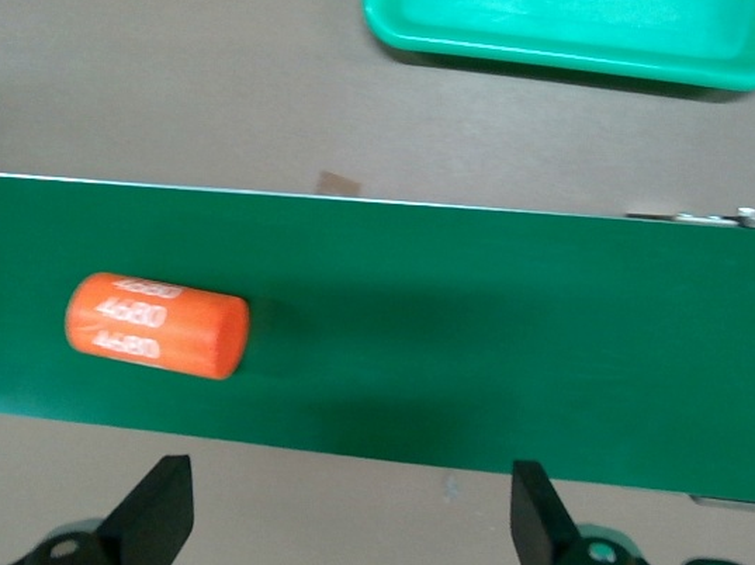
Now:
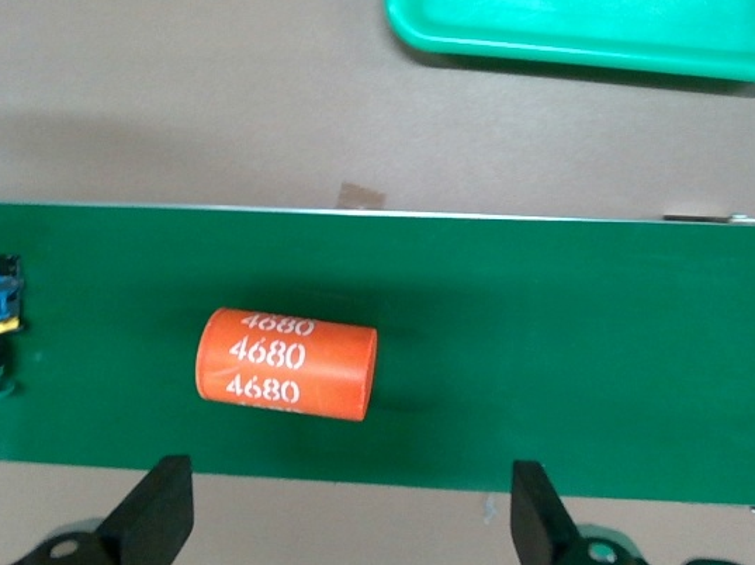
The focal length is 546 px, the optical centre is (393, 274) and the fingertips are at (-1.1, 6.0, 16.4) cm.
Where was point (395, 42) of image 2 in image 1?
[374, 40]
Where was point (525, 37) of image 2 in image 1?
[497, 38]
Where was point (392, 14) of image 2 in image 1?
[369, 13]
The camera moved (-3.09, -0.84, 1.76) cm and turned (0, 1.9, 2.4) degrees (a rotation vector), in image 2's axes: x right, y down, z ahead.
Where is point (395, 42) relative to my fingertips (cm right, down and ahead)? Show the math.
In image 1: (374, 40)
Lens distortion: small
With the camera's turn undone = (374, 40) rotated by (0, -1.9, -2.4) degrees = (346, 41)
Parallax in x = 346 - 395 = -49 px
Pixels from centre = 346 - 393 = -47 px
Depth = (focal length * move right - pixels from centre * move ahead) / parallax = (546 * (-3.09) - (-47) * 1.76) / (-49) = (-1687.14 - (-82.72)) / (-49) = -1604.42 / (-49) = 32.7 cm
Right of the camera = (x - centre x) * depth / focal length = (395 - 393) * 32.7 / 546 = 0.1 cm
Down from the camera = (y - centre y) * depth / focal length = (42 - 274) * 32.7 / 546 = -13.9 cm
From the fingertips = (right, down, depth) - fingertips = (0.1, -13.9, 32.7) - (-1.1, 6.0, 16.4) = (1.2, -19.9, 16.3) cm
Between the fingers? no
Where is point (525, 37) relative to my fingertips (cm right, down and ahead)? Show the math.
In image 1: (497, 38)
Lens distortion: small
With the camera's turn undone = (497, 38) rotated by (0, -1.9, -2.4) degrees = (468, 36)
Parallax in x = 468 - 525 = -57 px
Pixels from centre = 468 - 393 = 75 px
Depth = (focal length * move right - pixels from centre * move ahead) / parallax = (546 * (-3.09) - 75 * 1.76) / (-57) = (-1687.14 - 132) / (-57) = -1819.14 / (-57) = 31.9 cm
Right of the camera: about 7.8 cm
Down from the camera: about -14.0 cm
From the fingertips = (right, down, depth) - fingertips = (7.8, -14.0, 31.9) - (-1.1, 6.0, 16.4) = (8.9, -20.0, 15.5) cm
Between the fingers? no
